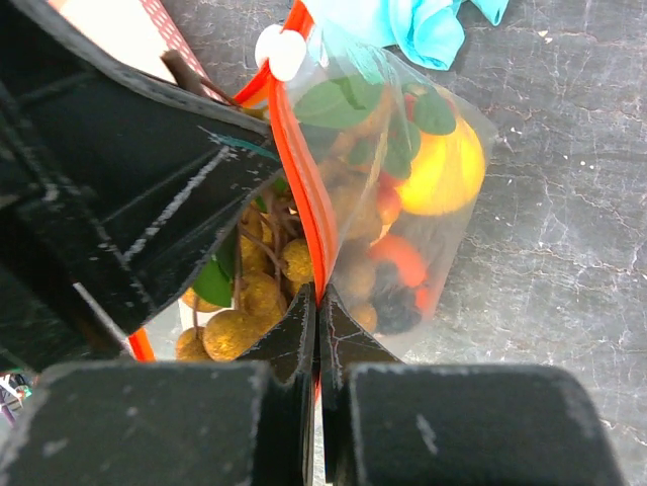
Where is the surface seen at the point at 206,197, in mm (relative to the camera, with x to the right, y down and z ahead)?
(-36, -14, 121)

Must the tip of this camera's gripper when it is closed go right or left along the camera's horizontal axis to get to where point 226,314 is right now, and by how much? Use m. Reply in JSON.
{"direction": "left", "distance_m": 0.038}

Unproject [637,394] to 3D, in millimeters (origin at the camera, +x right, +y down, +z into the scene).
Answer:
(255, 122, 318)

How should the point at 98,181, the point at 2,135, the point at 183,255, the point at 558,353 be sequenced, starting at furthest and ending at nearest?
the point at 558,353
the point at 183,255
the point at 98,181
the point at 2,135

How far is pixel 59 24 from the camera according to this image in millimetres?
64

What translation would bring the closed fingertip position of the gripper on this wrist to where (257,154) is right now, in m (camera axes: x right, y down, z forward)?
(-0.020, -0.047, -0.019)

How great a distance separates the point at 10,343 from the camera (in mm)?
71

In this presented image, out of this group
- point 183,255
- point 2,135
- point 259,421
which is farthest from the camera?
point 183,255

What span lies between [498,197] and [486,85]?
0.315 ft

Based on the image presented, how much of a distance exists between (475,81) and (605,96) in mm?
99

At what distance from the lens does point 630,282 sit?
1.028 ft

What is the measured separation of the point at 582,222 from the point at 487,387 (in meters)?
0.350

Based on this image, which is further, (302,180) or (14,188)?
(302,180)

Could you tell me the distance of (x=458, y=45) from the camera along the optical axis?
0.321 meters

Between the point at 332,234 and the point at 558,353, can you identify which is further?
the point at 558,353

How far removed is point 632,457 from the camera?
1.055 feet

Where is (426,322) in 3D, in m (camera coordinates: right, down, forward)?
(0.094, 0.071, 0.359)

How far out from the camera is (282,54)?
0.126 meters

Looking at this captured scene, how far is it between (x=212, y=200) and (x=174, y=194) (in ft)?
0.051

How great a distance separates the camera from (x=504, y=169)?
0.334 metres

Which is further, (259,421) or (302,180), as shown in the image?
(302,180)

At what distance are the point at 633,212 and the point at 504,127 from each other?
120mm

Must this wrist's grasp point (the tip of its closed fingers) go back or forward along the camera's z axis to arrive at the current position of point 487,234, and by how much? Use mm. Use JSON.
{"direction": "forward", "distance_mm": 192}

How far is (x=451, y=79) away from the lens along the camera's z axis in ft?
1.119

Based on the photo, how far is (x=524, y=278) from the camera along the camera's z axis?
1.101 ft

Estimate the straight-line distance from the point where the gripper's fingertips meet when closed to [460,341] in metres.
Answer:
0.250
